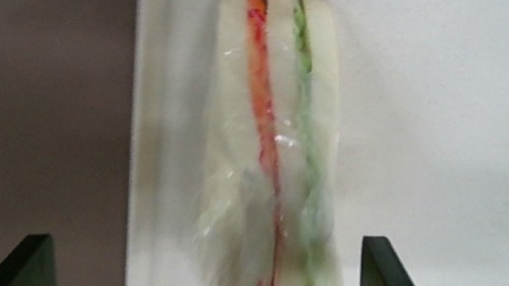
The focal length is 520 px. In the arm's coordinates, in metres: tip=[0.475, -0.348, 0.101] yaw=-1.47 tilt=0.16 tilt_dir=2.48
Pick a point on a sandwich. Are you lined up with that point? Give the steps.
Sandwich: at (275, 179)
Spot straight below the gripper: (225, 199)
Gap right in the image ≈ 0.018 m
Gap up in the image ≈ 0.007 m
Image right, in the arm's axes = (cos(yaw), sin(yaw)) = (cos(-1.47), sin(-1.47)) = (0.101, -0.995)
Image up, in the arm's axes = (-sin(yaw), cos(yaw)) = (0.995, 0.101)
Move = gap right * image right + gap up * image up = 0.018 * (0.101, -0.995) + 0.007 * (0.995, 0.101) = (0.009, -0.017) m
New position = tip + move = (0.475, -0.348) + (0.009, -0.017) = (0.484, -0.365) m
Distance to move = sqrt(0.009^2 + (-0.017)^2) = 0.019 m
Lined up (within 0.02 m)? 0.019 < 0.02, so yes
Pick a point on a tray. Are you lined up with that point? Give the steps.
Tray: at (490, 97)
Spot straight below the gripper: (225, 199)
Gap right in the image ≈ 0.113 m
Gap up in the image ≈ 0.019 m
Image right, in the arm's axes = (cos(yaw), sin(yaw)) = (cos(-1.47), sin(-1.47)) = (0.101, -0.995)
Image up, in the arm's axes = (-sin(yaw), cos(yaw)) = (0.995, 0.101)
Move = gap right * image right + gap up * image up = 0.113 * (0.101, -0.995) + 0.019 * (0.995, 0.101) = (0.030, -0.111) m
New position = tip + move = (0.475, -0.348) + (0.030, -0.111) = (0.505, -0.459) m
Distance to move = sqrt(0.030^2 + (-0.111)^2) = 0.115 m
Lined up (within 0.02 m)? 0.115 >= 0.02, so no
